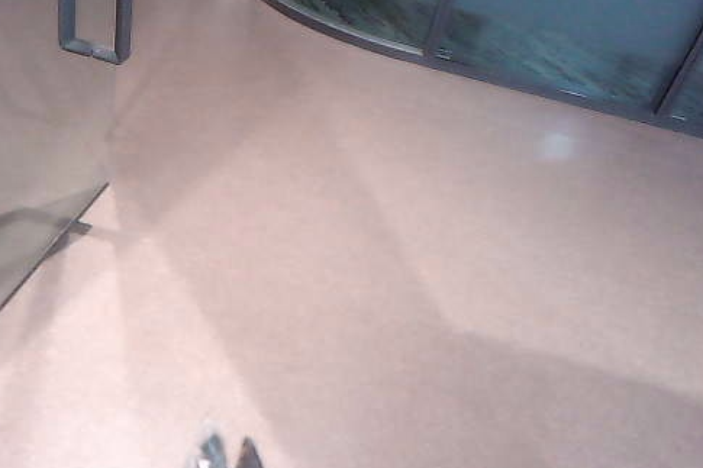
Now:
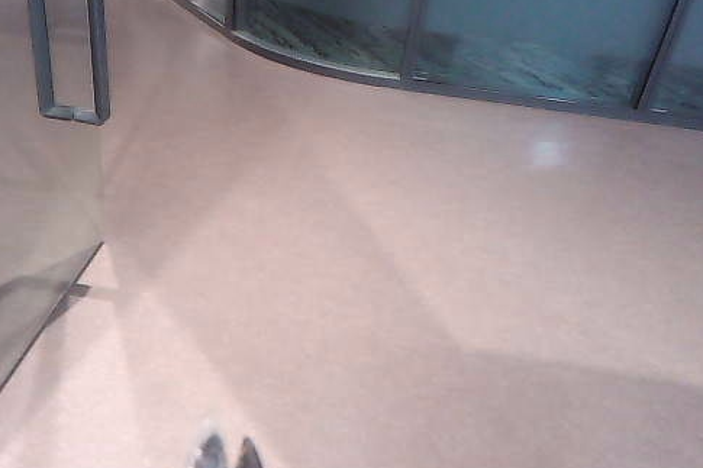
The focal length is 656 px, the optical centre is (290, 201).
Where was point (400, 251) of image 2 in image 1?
[403, 227]
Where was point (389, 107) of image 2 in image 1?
[408, 82]
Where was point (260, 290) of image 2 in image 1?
[259, 249]
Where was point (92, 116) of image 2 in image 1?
[110, 55]
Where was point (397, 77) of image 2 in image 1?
[420, 53]
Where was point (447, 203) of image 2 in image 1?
[455, 185]
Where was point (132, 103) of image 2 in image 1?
[150, 47]
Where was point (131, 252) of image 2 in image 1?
[135, 197]
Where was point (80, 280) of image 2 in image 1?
[82, 218]
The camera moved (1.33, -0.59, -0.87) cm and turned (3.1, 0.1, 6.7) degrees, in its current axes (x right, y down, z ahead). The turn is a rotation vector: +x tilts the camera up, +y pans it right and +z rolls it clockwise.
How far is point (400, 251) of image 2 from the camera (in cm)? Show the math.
Match in image 1: (403, 227)
Lens distortion: small
With the camera's turn undone = (403, 227) rotated by (-3.1, -0.1, -6.7) degrees = (407, 249)
Shift in x = 407 - 400 = 7 px, too small to triangulate
Estimated depth ≈ 175.0 cm
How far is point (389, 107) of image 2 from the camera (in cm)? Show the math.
Match in image 1: (408, 82)
Lens distortion: small
With the camera's turn undone = (408, 82) rotated by (-3.1, -0.1, -6.7) degrees = (393, 106)
Shift in x = 393 - 389 = 4 px, too small to triangulate
Estimated depth ≈ 261.1 cm
